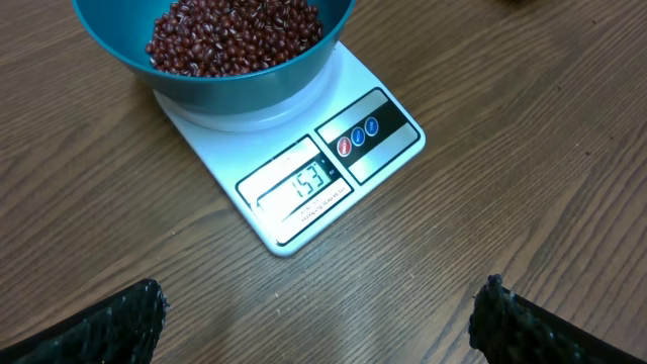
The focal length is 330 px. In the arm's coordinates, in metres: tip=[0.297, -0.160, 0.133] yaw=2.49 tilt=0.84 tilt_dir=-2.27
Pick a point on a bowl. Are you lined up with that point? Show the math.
Bowl: at (253, 86)
Spot straight below the gripper: (311, 308)
Error right in the image ≈ -0.037 m
Error up in the image ≈ 0.110 m
Image right, in the arm's axes = (cos(yaw), sin(yaw)) = (cos(2.49), sin(2.49)) = (-0.795, 0.606)
Image up, in the arm's axes = (-sin(yaw), cos(yaw)) = (-0.606, -0.795)
Move = error right · image right + error up · image up = -0.037 · (-0.795, 0.606) + 0.110 · (-0.606, -0.795) = (-0.037, -0.110) m
Target = tip + move = (0.297, -0.160) + (-0.037, -0.110) = (0.260, -0.270) m
Distance to move = √((-0.037)² + (-0.110)²) = 0.116 m
Lined up (within 0.02 m)? 0.116 ≥ 0.02, so no
